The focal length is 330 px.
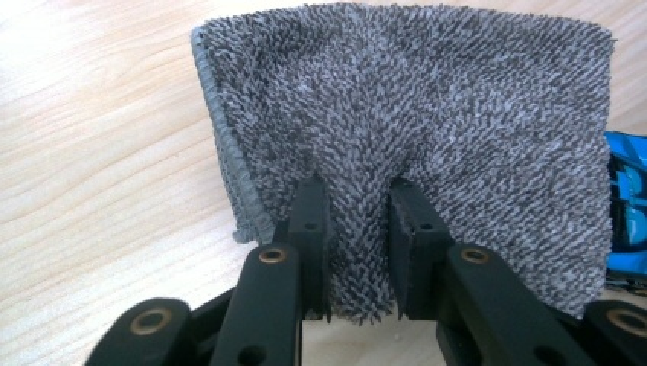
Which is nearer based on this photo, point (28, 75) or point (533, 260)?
point (533, 260)

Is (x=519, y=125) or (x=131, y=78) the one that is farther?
(x=131, y=78)

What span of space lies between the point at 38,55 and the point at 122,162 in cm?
9.3

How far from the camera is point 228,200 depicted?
0.159 m

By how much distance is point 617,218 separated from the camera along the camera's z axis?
0.129 metres

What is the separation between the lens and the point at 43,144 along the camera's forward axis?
0.170 meters

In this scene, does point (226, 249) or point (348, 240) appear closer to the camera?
point (348, 240)

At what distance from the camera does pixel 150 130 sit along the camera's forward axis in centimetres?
17.3

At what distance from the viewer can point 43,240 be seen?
0.498 feet

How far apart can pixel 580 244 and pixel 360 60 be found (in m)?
0.086

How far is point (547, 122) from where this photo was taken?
0.104 m

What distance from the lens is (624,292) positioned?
136 mm

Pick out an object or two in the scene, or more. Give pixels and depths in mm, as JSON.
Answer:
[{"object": "grey shaggy cloth", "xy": [426, 115], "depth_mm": 105}]

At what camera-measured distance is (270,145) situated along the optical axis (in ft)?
0.345

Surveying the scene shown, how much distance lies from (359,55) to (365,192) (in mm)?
48

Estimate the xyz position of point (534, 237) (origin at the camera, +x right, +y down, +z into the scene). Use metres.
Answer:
(0.062, 0.016, 0.096)

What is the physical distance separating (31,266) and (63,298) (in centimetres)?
2.3

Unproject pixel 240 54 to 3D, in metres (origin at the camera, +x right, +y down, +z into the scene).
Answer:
(-0.027, -0.041, 0.105)
